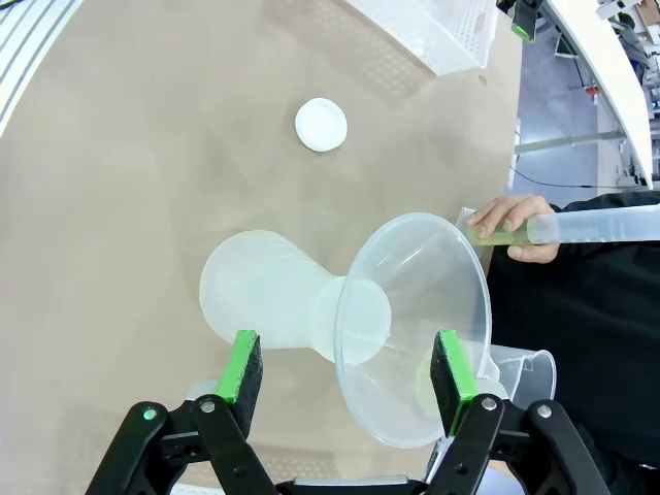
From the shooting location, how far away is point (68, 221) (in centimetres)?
25.1

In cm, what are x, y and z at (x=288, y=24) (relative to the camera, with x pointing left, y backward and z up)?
(4.7, -34.6, 24.7)

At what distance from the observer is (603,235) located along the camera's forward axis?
0.979 ft

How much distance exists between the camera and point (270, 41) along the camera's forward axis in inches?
13.27

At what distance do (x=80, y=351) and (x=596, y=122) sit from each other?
407.4 cm

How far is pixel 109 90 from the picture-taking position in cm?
26.3

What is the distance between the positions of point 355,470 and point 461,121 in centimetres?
47.7

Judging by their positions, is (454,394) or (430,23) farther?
(430,23)

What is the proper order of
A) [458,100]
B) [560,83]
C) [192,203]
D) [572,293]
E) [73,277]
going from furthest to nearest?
[560,83] > [458,100] > [572,293] > [192,203] > [73,277]

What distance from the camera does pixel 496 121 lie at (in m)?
0.52

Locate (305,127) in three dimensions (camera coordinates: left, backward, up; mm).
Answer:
(25, -350, 125)

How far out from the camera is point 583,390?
37.7cm

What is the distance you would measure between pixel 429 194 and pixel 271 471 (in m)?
0.37

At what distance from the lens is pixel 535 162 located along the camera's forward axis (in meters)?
2.19

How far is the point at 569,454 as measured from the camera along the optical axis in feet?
0.23

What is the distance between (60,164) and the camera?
0.803 feet

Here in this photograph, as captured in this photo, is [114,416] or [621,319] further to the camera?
[621,319]

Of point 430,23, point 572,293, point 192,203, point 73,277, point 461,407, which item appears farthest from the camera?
point 572,293

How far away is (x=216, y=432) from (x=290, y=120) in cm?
32.0

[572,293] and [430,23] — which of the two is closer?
[430,23]

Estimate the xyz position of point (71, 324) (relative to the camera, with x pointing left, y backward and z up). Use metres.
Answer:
(0.214, -0.252, -0.057)

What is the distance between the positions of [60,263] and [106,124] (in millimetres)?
123

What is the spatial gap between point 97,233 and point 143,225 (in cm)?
4.1
